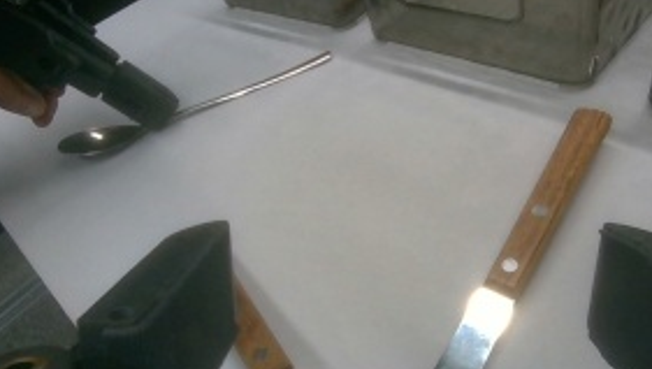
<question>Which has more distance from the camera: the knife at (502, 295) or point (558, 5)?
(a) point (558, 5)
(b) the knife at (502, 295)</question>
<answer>a</answer>
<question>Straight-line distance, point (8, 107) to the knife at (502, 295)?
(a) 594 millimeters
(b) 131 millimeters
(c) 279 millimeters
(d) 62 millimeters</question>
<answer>c</answer>
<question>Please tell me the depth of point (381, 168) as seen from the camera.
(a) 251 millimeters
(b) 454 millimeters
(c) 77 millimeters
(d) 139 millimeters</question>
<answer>a</answer>
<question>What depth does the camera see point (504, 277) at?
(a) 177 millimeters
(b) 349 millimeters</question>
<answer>a</answer>
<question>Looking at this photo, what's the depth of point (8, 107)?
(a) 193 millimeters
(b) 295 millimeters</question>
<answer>b</answer>
